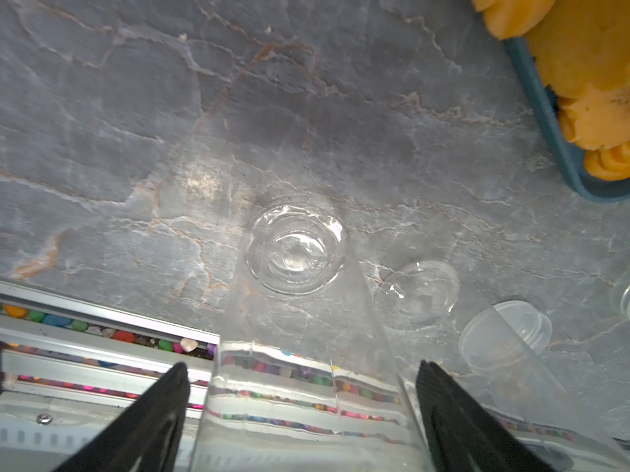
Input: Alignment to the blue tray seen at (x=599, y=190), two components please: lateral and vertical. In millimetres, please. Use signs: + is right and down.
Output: [161, -41]
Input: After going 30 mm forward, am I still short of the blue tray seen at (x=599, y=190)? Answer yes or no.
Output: yes
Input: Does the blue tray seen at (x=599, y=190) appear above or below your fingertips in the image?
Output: above
